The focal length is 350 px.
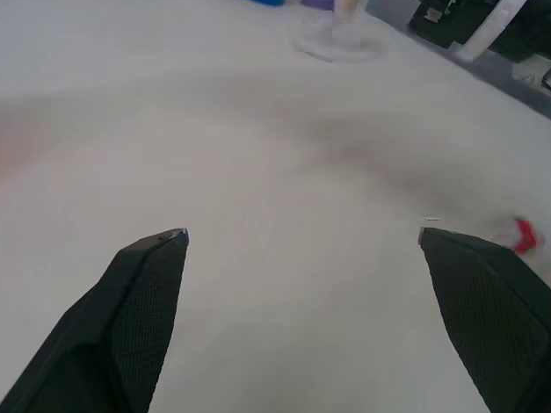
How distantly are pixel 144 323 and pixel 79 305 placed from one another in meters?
0.01

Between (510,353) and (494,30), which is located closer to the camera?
(510,353)

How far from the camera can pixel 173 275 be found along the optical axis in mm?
91

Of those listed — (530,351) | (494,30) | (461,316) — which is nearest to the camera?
(530,351)

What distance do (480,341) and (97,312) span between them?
7.7 cm

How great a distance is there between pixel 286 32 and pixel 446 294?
19.13 inches

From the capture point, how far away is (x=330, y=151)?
29.7cm

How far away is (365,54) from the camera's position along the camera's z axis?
52.2 cm

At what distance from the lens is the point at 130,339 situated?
64mm

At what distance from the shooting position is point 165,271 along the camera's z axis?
85 millimetres

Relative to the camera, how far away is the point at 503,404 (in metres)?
0.07

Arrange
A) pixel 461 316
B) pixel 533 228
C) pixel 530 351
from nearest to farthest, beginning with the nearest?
pixel 530 351 < pixel 461 316 < pixel 533 228

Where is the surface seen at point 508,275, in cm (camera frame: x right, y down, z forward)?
(4.7, 1.4, 6.9)

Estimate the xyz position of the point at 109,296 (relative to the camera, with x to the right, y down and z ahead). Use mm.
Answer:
(-31, 17, 64)

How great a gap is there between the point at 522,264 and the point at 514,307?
13 mm

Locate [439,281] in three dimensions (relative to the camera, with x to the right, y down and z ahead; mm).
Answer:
(44, 20, 92)

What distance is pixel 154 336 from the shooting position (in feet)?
0.25

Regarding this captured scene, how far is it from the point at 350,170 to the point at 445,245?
0.20m

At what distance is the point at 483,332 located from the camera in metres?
0.07

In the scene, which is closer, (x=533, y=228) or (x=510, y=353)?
(x=510, y=353)

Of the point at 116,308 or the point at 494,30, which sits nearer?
the point at 116,308

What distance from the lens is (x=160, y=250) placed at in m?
0.08
